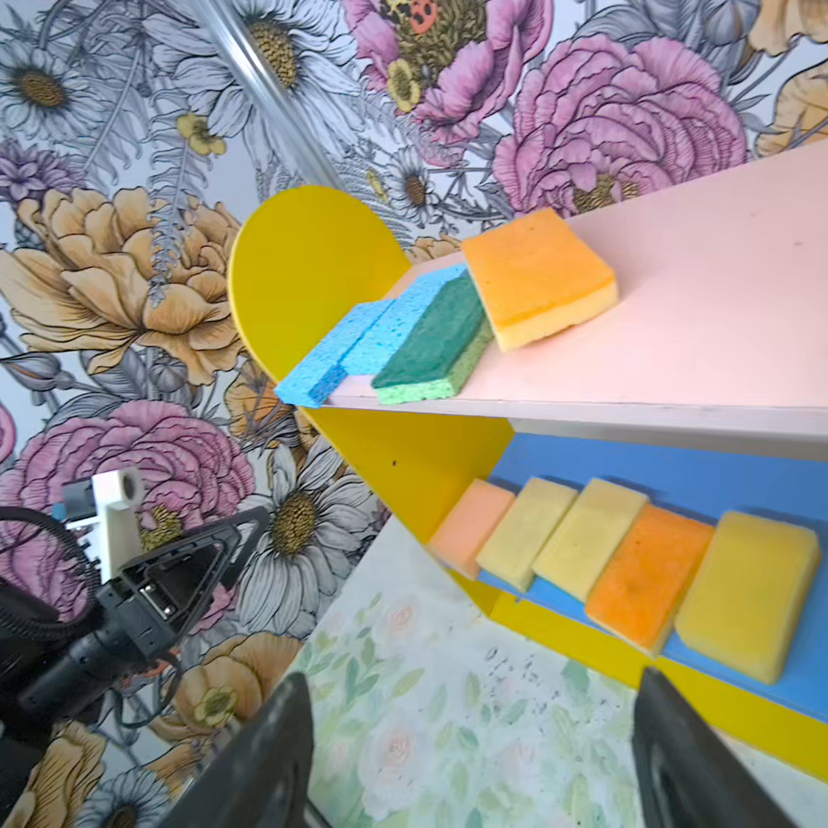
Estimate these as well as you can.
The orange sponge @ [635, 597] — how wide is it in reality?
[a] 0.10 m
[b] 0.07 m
[b] 0.07 m
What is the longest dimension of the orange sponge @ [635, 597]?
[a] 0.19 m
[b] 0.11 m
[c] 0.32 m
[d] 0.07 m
[b] 0.11 m
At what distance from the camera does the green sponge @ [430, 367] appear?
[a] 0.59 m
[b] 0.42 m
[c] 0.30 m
[c] 0.30 m
